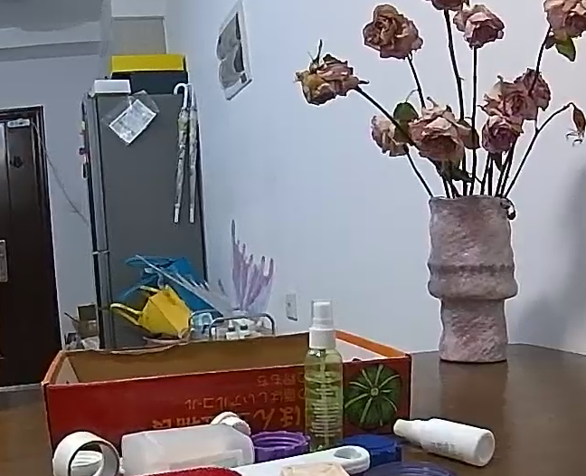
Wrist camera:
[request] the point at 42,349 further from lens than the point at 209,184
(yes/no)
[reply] Yes.
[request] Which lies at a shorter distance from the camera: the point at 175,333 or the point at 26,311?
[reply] point at 175,333
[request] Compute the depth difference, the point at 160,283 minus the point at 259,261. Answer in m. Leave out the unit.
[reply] 0.51
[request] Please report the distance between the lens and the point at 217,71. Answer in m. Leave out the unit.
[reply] 3.07
